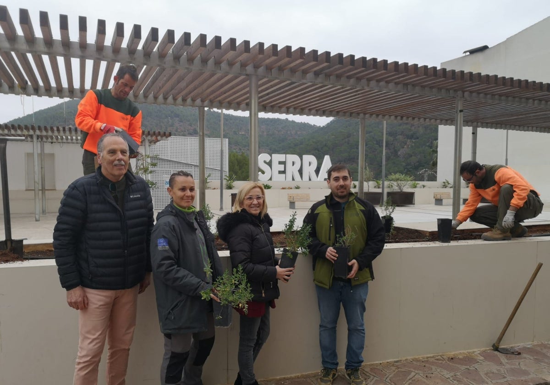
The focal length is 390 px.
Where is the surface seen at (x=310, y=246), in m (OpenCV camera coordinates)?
(0.29, 0.43, 3.17)

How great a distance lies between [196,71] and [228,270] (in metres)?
2.24

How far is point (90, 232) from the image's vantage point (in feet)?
7.43

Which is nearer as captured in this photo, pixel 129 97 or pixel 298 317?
pixel 298 317

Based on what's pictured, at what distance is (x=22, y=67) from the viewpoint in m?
4.15

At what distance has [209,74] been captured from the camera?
15.0 ft

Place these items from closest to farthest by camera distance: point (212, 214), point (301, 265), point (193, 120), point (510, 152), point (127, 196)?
point (127, 196) → point (301, 265) → point (212, 214) → point (510, 152) → point (193, 120)

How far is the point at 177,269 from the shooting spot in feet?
7.51

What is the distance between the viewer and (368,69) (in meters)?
4.50

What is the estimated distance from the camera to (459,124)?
596 cm

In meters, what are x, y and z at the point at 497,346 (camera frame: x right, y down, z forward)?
(2.34, 1.62, 4.14)

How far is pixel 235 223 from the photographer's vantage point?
2.77 metres

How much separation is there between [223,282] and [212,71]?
256 cm

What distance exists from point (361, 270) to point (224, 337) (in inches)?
48.3

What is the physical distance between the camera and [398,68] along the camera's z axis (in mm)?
4680

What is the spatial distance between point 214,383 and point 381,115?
5.90 meters

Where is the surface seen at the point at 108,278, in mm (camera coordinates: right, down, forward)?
(-976, 505, 2309)

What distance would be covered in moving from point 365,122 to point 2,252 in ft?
20.3

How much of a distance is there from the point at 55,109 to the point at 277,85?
41401mm

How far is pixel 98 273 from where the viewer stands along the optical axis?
2285mm

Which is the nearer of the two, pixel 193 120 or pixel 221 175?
pixel 221 175

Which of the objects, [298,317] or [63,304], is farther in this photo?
[298,317]

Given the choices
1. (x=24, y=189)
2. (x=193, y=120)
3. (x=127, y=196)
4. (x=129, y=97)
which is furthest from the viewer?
(x=193, y=120)
